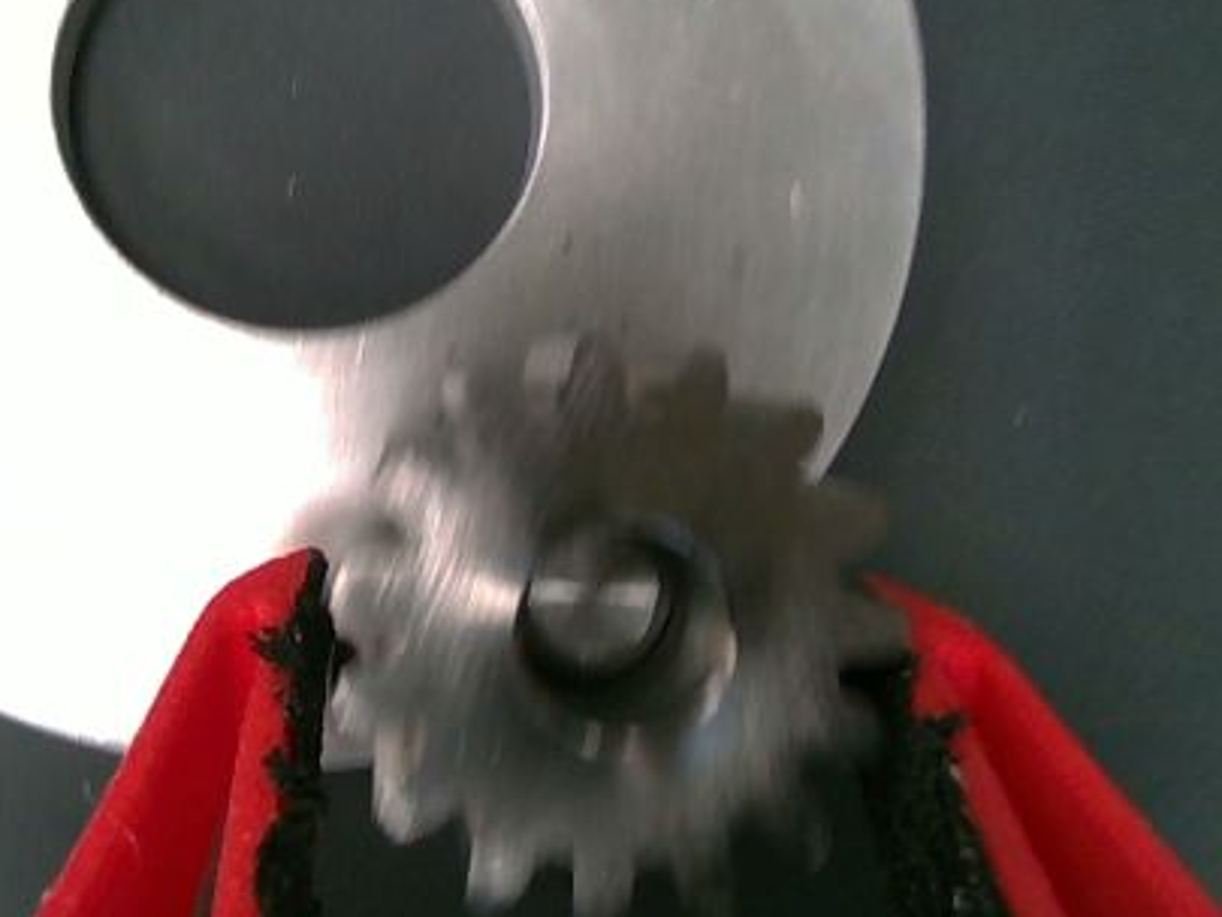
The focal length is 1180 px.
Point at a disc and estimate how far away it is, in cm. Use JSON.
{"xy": [7, 450], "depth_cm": 11.3}
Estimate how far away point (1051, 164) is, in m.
0.14
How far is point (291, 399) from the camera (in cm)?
11.7
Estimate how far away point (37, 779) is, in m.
0.12
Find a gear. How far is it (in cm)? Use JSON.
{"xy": [595, 610], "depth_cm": 8.5}
